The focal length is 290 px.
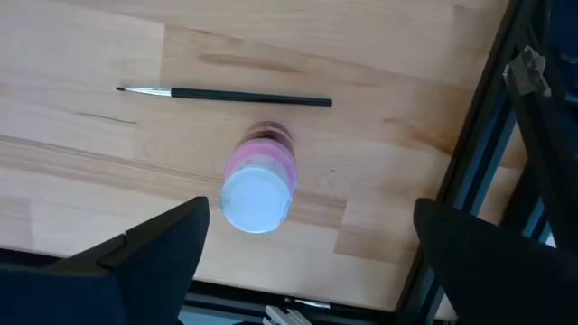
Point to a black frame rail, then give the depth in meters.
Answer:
[489, 154], 0.186 meters

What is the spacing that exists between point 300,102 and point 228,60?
0.177ft

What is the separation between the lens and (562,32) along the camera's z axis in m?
0.153

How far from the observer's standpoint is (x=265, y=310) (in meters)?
0.242

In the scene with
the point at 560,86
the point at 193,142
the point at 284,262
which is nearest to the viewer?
the point at 560,86

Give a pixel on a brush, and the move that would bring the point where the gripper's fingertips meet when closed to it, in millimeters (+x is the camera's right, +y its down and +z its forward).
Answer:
(226, 95), offset (-51, -61, 84)

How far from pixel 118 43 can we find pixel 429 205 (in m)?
0.200

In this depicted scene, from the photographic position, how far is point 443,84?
0.637 ft

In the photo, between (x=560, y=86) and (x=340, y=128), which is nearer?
(x=560, y=86)

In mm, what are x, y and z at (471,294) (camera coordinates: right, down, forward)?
(50, 36, 78)

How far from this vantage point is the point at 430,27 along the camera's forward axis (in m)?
0.184

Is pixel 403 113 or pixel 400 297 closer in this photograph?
pixel 403 113

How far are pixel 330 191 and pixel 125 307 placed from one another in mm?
169

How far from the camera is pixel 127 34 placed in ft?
0.607

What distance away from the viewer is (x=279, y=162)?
0.122 metres

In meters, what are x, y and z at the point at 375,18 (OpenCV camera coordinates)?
(0.055, -0.089, 0.183)

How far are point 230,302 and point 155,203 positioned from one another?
10.2 centimetres

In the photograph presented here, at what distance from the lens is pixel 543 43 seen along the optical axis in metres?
0.154

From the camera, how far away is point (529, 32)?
0.535ft

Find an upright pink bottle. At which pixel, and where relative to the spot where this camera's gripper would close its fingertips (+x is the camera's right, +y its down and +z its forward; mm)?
(257, 184), offset (-21, -10, -2)
